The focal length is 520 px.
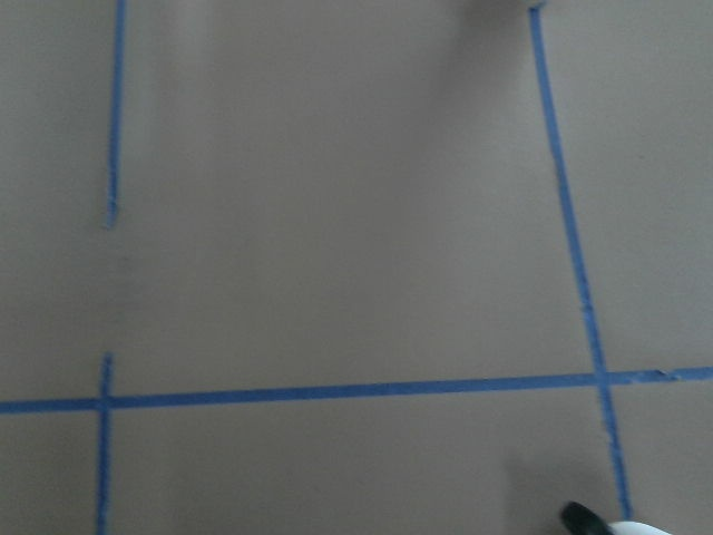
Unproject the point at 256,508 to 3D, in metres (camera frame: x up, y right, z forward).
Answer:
(-0.184, -0.077, 0.398)

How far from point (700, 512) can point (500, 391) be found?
0.558ft

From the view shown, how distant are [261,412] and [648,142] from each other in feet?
1.340

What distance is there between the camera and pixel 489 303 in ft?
1.410

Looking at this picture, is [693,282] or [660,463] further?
[693,282]

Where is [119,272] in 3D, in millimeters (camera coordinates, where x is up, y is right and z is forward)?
(-2, -204, 446)

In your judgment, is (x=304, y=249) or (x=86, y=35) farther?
(x=86, y=35)

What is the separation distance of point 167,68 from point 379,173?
22.7 cm

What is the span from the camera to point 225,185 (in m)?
0.461

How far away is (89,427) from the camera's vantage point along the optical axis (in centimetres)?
41.6

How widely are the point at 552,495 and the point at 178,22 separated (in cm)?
53.3

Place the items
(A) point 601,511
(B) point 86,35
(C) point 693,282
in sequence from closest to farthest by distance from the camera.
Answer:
(A) point 601,511
(C) point 693,282
(B) point 86,35

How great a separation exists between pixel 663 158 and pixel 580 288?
14.3 cm

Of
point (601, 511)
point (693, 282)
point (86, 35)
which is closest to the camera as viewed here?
point (601, 511)

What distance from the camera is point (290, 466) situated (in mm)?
405

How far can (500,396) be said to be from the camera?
16.22 inches

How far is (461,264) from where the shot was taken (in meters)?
0.438

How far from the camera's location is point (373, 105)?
475 mm

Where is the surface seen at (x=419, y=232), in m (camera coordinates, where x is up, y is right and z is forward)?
(0.032, 0.054, 0.446)

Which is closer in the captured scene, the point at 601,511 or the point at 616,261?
the point at 601,511

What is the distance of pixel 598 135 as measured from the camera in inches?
18.16

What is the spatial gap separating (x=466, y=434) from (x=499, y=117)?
27.8 cm

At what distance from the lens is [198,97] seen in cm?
48.2
